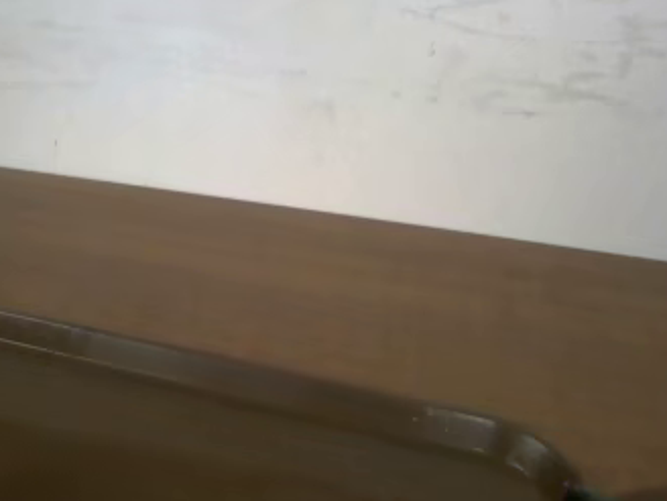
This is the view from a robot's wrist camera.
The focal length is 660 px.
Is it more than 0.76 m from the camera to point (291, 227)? No.
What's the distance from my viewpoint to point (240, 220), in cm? The depth is 60.2 cm.
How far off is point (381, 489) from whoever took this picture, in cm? 33.0 cm.
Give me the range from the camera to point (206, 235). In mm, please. Estimated at 567 mm.
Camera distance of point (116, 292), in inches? It's 18.3 in away.
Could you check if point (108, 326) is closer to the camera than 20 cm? No.
